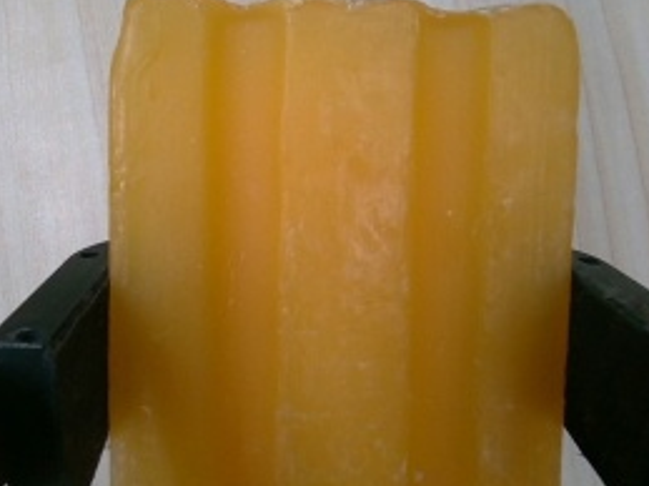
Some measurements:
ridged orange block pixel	(344,244)
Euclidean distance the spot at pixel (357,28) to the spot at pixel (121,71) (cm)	3.4
